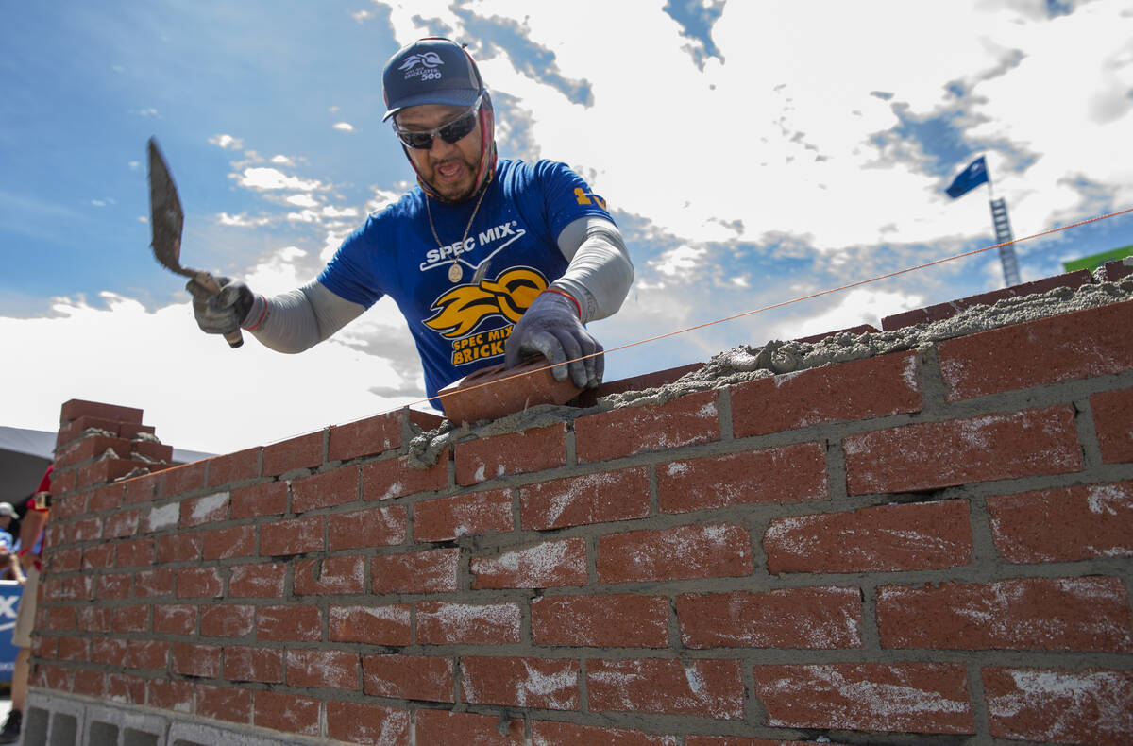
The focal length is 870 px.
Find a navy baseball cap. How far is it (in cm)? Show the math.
Location: (431, 76)
Endpoints: (381, 83), (477, 69)
Span in pixels = sqrt((477 - 381)^2 + (83 - 69)^2) = 97 px
Physical span ≈ 15.8 cm
Depth = focal length * physical span / span in pixels = 870 * 15.8 / 97 = 141.7 cm
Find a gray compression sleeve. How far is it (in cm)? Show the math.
Location: (299, 317)
Endpoints: (245, 328), (363, 306)
Span in pixels = sqrt((363 - 245)^2 + (328 - 306)^2) = 120 px
Physical span ≈ 22.7 cm
Depth = focal length * physical span / span in pixels = 870 * 22.7 / 120 = 164.6 cm
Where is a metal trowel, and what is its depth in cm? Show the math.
Location: (171, 228)
Endpoints: (151, 137), (232, 346)
Span in pixels = sqrt((232 - 151)^2 + (346 - 137)^2) = 224 px
Physical span ≈ 35.7 cm
Depth = focal length * physical span / span in pixels = 870 * 35.7 / 224 = 138.7 cm
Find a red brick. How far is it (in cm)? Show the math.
Location: (963, 450)
Endpoints: (848, 466), (1076, 436)
Span in pixels = sqrt((1076 - 848)^2 + (466 - 436)^2) = 230 px
Physical span ≈ 20.5 cm
Depth = focal length * physical span / span in pixels = 870 * 20.5 / 230 = 77.5 cm
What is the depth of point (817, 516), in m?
0.817
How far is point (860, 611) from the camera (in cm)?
78.9
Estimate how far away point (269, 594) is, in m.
1.242
